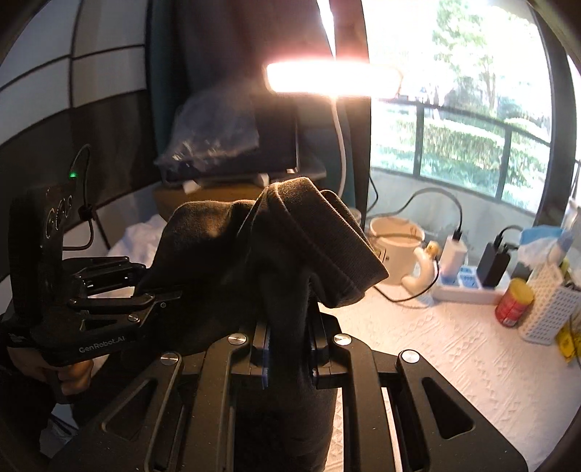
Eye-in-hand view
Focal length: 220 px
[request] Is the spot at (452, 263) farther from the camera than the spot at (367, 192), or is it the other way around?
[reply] The spot at (367, 192).
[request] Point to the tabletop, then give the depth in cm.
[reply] (454, 359), 18.5 cm
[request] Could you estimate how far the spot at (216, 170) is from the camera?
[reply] Roughly 36.1 cm.
